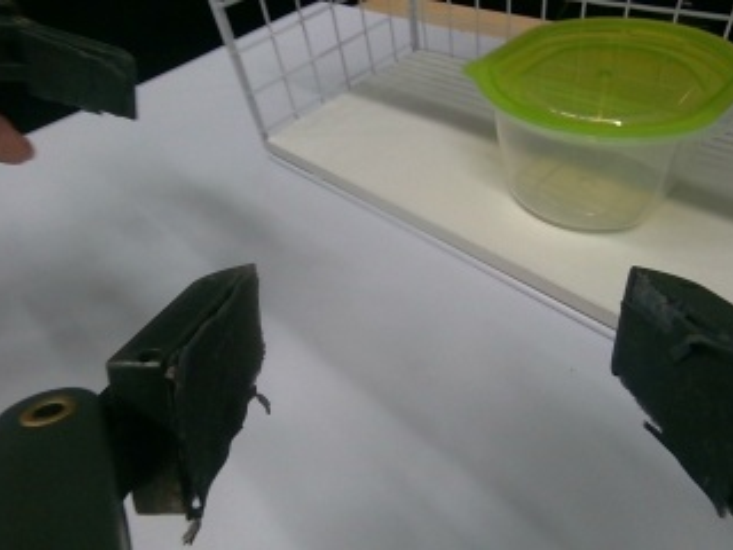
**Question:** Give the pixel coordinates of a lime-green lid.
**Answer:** (608,108)

